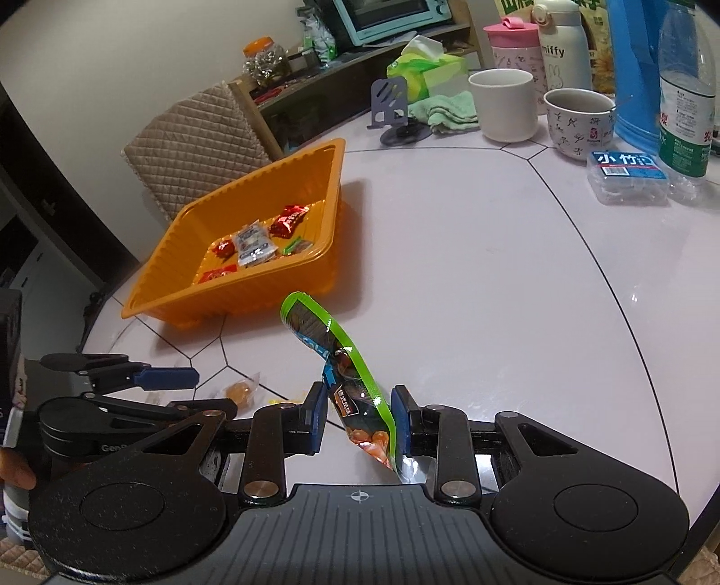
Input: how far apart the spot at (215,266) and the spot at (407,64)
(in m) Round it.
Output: 0.48 m
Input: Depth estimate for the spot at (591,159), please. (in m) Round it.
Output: 0.26 m
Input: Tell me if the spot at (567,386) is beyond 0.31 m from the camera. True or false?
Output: False
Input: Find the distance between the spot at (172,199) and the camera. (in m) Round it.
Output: 1.00 m
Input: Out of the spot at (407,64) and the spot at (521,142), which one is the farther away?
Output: The spot at (407,64)
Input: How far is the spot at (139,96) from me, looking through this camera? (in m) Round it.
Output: 0.88 m
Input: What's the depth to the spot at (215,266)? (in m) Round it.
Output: 0.42 m
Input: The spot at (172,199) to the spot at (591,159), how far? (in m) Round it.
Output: 1.18 m
